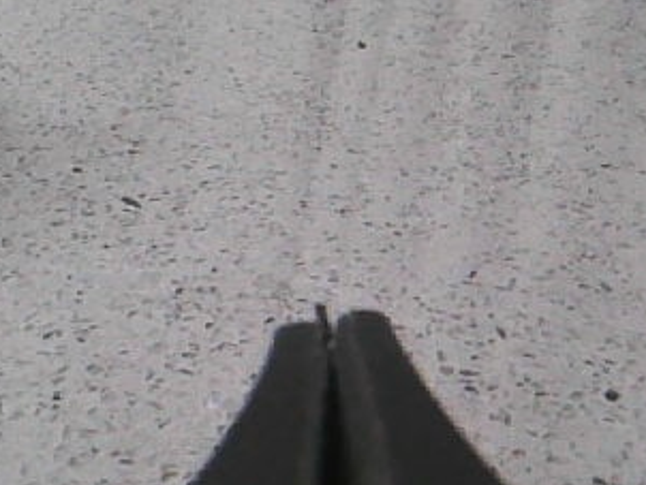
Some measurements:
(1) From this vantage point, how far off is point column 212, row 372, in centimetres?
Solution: 22.3 centimetres or so.
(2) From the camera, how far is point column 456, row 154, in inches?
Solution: Estimated at 11.8 inches.
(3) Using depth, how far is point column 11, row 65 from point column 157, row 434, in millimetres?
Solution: That's roughly 169 millimetres.
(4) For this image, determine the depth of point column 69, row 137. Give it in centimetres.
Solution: I'd estimate 29.6 centimetres.
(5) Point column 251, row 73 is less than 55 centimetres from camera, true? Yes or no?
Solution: Yes
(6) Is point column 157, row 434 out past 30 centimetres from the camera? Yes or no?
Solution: No
